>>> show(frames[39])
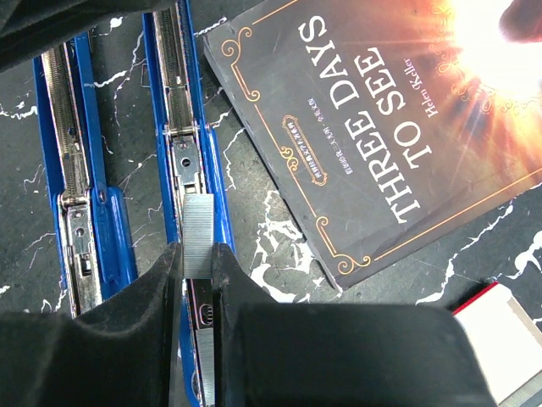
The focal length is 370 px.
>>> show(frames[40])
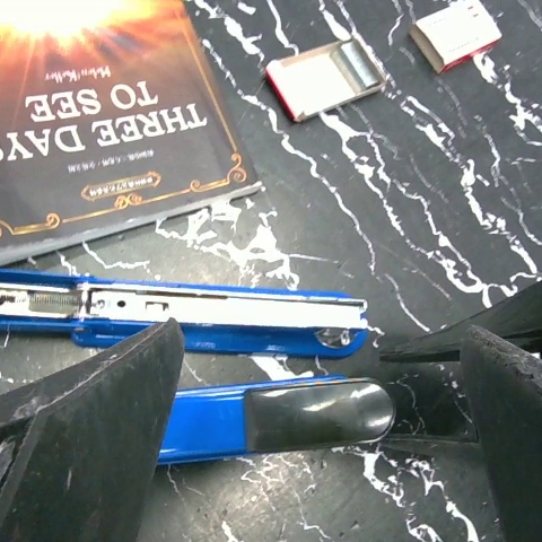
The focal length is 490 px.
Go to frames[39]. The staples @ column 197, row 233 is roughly 0.5 in across.
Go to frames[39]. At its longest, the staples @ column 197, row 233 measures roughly 1.3 in.
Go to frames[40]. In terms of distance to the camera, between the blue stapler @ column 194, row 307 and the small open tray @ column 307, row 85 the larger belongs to the small open tray.
